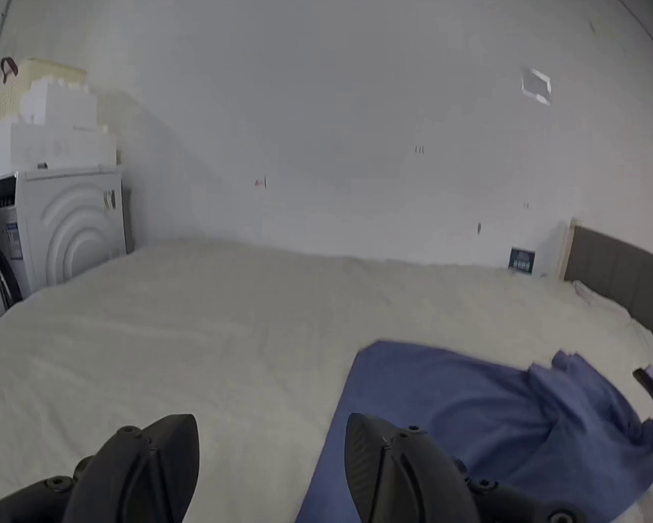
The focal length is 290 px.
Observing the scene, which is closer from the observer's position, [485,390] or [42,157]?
[485,390]

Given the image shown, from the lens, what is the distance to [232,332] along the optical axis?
458 mm

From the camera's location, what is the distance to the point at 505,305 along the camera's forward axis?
75.9 cm

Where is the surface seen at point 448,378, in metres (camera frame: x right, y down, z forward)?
(0.202, 0.178, 0.409)

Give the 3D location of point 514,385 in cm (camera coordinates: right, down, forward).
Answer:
(33.4, 19.6, 39.9)

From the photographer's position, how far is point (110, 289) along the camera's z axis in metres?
0.53

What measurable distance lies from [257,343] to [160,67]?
4.221 feet

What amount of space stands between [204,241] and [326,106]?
743 millimetres

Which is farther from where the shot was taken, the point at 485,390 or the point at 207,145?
the point at 207,145

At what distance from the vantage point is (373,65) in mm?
1015

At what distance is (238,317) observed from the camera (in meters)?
0.51

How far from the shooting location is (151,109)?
3.270ft

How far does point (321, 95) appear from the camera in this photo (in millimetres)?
1044

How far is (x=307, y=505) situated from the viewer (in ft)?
0.64

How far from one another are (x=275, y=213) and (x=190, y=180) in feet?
1.31

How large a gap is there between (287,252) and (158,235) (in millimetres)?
622

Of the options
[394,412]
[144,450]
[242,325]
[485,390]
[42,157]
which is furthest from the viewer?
[42,157]

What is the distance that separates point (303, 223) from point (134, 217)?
79.4cm

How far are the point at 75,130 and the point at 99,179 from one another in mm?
218

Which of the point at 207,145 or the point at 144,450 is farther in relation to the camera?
the point at 207,145

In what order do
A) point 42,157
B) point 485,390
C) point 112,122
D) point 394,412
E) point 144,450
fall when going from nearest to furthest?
point 144,450 < point 394,412 < point 485,390 < point 42,157 < point 112,122

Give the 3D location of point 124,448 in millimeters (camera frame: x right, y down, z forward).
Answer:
(-57, 55, 56)

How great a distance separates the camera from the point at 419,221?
1.20 metres
